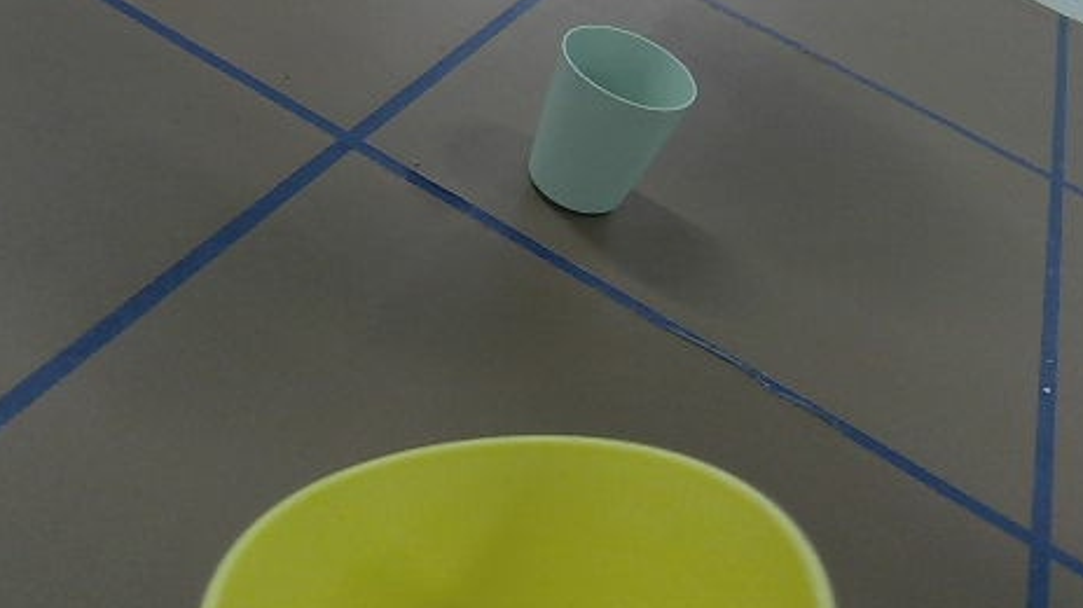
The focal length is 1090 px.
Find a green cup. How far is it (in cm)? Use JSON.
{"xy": [585, 164], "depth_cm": 57.9}
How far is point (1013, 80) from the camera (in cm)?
95.1
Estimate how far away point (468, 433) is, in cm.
46.4
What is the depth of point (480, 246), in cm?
56.1
